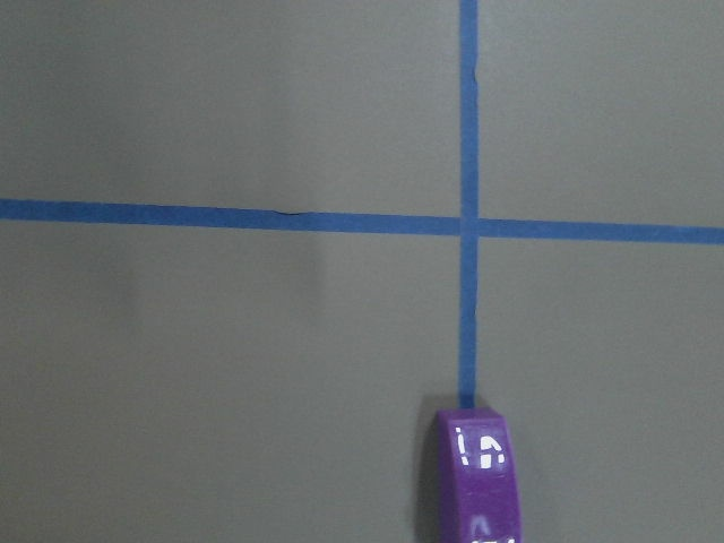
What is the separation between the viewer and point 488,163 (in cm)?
28.0

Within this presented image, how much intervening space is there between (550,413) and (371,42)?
21.9 centimetres

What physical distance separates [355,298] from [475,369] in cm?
7.5

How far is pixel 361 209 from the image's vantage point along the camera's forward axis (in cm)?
27.3

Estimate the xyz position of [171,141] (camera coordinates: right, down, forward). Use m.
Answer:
(-0.094, -0.066, 0.260)

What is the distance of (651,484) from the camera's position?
0.295m

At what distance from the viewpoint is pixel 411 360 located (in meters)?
0.277

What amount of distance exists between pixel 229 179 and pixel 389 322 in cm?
11.0

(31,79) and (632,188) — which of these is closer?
(31,79)

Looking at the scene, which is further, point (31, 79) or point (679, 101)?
point (679, 101)

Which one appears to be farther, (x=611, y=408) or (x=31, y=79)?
(x=611, y=408)

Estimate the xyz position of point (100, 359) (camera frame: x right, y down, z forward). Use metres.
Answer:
(-0.128, 0.041, 0.257)

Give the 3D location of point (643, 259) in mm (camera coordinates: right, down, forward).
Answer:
(156, -8, 293)

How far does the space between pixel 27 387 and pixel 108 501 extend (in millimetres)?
68

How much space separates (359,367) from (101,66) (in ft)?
0.643

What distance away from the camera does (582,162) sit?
0.287m

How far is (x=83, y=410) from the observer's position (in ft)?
0.841

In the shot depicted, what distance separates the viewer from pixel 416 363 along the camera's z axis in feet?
0.910

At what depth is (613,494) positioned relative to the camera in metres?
0.292

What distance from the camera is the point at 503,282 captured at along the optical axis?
0.283 metres

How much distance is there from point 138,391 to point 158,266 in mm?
63
